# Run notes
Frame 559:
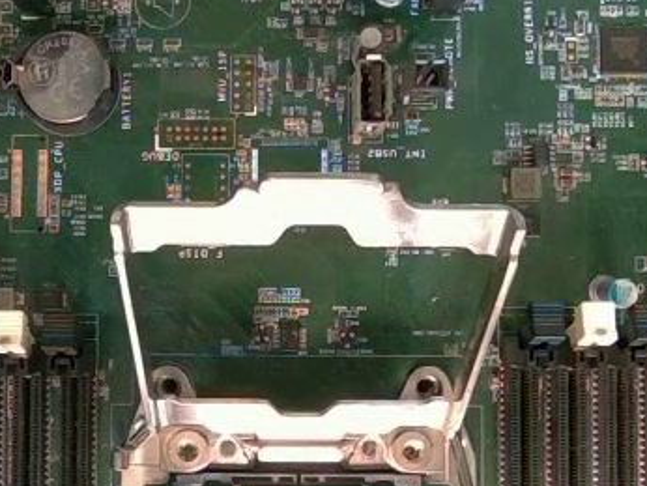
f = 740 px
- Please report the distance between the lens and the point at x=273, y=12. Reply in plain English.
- It's roughly 16.6 cm from the lens.
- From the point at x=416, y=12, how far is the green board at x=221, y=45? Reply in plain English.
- About 4.4 cm apart.
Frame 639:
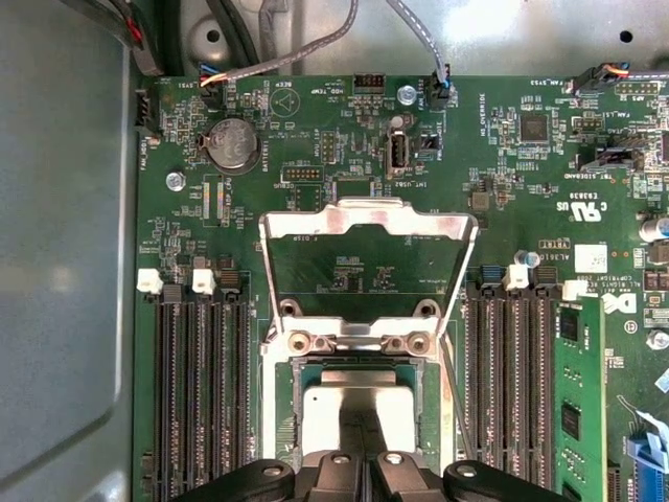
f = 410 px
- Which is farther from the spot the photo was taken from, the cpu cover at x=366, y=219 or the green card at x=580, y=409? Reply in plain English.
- Probably the green card.
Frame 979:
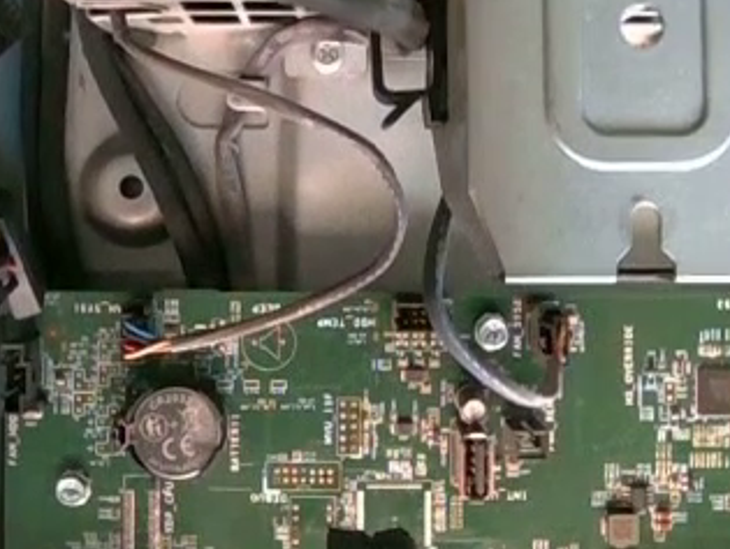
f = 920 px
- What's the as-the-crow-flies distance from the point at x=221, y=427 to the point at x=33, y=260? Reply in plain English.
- Roughly 5.5 cm.
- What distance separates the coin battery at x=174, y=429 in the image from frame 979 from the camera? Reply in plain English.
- Depth: 20.4 cm.
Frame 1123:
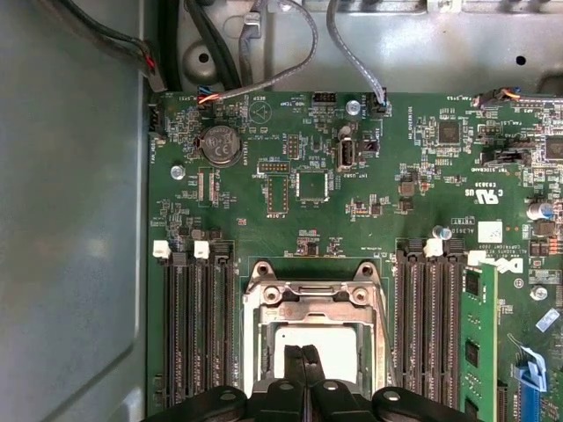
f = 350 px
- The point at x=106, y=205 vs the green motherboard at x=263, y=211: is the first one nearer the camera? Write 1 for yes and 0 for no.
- 1
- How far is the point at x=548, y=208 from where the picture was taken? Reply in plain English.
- Maybe 17.8 cm.
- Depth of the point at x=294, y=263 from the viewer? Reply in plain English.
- Roughly 18.8 cm from the viewpoint.
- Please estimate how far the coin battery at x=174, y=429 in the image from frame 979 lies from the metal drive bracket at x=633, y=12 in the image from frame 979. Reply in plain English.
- About 13.1 cm, straight-line.
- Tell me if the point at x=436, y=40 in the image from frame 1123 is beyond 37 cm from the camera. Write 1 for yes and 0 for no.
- 0
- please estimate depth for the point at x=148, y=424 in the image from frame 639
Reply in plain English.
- Its depth is about 16.5 cm.
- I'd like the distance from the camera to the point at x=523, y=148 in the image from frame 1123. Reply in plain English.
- Roughly 18.6 cm.
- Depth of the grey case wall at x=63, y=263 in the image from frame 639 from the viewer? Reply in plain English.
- Estimated at 12.8 cm.
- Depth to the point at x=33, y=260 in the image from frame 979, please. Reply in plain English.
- 19.7 cm, roughly.
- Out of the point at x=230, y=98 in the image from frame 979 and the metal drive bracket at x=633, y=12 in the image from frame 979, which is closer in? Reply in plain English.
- The metal drive bracket at x=633, y=12 in the image from frame 979 is nearer the lens.
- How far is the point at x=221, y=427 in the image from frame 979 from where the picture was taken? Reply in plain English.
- About 20.5 cm from the camera.
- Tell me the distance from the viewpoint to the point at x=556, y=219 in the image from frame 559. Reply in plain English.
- Maybe 16.7 cm.
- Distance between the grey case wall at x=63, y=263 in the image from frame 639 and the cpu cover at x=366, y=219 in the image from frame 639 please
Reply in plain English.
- They're about 9.5 cm apart.
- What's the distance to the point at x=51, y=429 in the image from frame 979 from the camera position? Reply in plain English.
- Around 20.9 cm.
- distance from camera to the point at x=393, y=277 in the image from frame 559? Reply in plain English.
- It's about 16.3 cm away.
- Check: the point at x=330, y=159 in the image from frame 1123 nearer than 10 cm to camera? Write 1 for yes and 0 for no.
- 0
